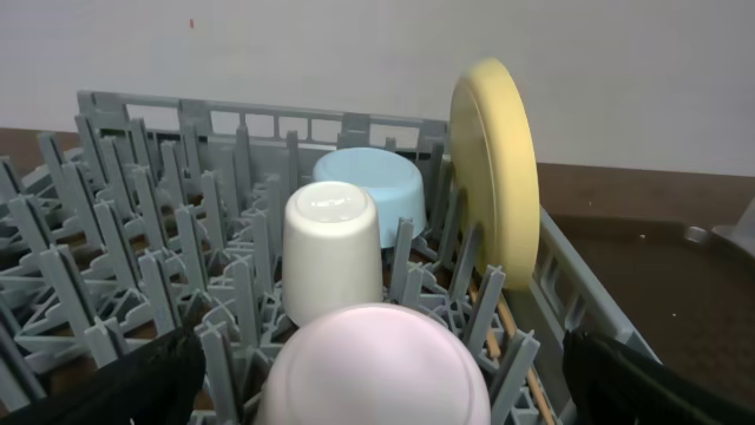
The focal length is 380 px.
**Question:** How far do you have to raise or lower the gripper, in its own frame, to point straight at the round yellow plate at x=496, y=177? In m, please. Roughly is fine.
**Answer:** Shift 0.02 meters down.

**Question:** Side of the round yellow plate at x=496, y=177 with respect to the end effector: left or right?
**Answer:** Looks like right.

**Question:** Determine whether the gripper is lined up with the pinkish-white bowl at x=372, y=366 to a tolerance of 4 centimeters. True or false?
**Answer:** false

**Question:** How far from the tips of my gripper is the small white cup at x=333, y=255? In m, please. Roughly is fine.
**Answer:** Close to 0.15 meters.

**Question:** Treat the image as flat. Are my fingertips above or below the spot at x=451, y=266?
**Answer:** The fingertips appear below the spot at x=451, y=266 in the image.

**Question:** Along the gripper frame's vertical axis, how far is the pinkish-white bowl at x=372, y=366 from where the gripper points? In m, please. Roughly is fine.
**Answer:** Move 0.07 meters down.

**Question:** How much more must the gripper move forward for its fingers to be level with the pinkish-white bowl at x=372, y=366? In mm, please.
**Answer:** Still 57 millimeters.

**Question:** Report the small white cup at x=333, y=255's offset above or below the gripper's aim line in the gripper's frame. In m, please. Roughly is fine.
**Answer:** It's 0.06 meters down.

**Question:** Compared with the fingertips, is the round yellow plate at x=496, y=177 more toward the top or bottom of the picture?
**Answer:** The round yellow plate at x=496, y=177 is nearer the top of the picture than the fingertips.

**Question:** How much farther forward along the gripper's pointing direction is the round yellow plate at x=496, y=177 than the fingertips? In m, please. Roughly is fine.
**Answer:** The round yellow plate at x=496, y=177 is 0.17 meters ahead.

